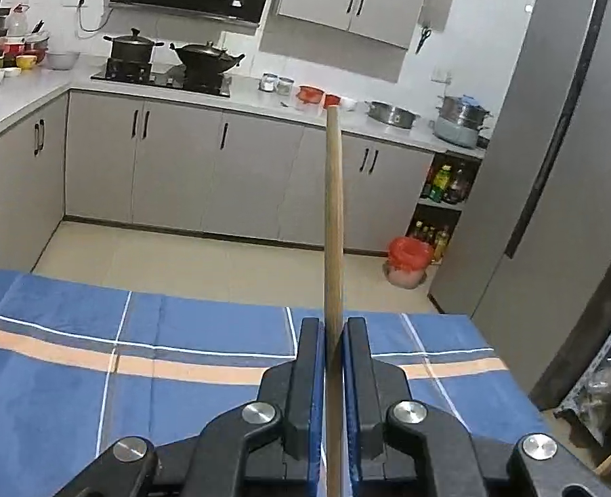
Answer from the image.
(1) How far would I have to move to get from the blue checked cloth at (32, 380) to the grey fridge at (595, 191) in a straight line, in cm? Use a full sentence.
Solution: The blue checked cloth at (32, 380) and the grey fridge at (595, 191) sit about 161.8 cm from each other.
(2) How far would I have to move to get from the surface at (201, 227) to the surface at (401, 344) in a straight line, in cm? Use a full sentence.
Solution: The surface at (201, 227) and the surface at (401, 344) sit about 177.9 cm from each other.
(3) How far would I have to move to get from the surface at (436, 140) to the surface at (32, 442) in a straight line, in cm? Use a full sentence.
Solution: The surface at (436, 140) and the surface at (32, 442) sit about 245.5 cm from each other.
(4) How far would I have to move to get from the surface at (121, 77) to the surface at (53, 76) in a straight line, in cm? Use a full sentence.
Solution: The surface at (121, 77) and the surface at (53, 76) sit about 36.5 cm from each other.
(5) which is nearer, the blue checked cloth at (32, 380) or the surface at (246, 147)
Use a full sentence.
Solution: Of the blue checked cloth at (32, 380) and the surface at (246, 147), the shallower in depth is the blue checked cloth at (32, 380).
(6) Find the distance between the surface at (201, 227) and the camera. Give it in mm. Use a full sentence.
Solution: The z-distance from the camera to the surface at (201, 227) is 2187 mm.
